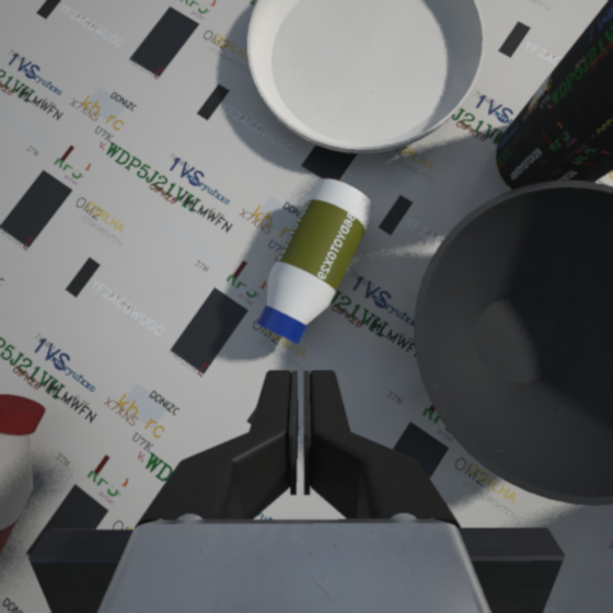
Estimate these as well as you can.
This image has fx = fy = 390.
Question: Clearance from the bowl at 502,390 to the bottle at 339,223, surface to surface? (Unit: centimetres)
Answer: 5 cm

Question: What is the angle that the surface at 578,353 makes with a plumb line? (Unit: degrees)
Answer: 52°

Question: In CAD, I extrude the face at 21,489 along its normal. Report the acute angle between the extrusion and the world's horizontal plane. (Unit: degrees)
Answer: 3°

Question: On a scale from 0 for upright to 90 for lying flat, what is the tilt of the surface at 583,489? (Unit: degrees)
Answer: 14°

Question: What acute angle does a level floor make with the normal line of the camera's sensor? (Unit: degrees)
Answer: 82°

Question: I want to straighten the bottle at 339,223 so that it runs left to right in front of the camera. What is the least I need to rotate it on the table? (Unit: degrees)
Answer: 64°

